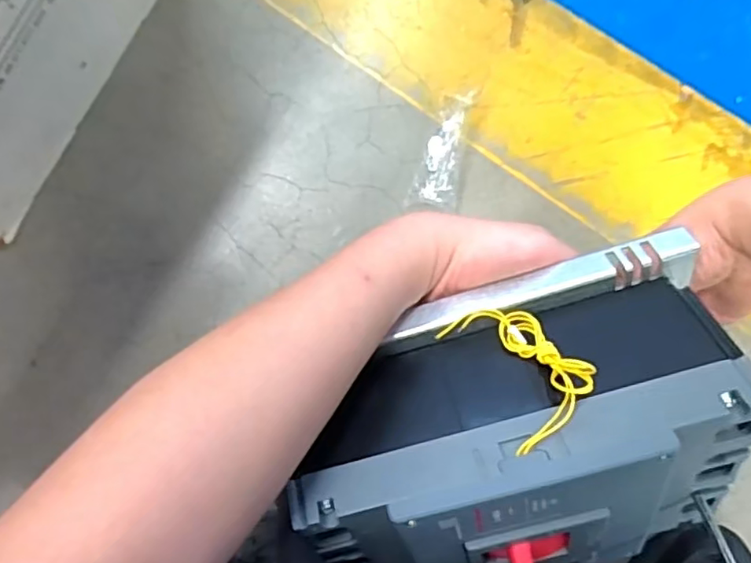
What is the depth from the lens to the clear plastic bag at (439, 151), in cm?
55.4
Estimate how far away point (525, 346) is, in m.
0.321
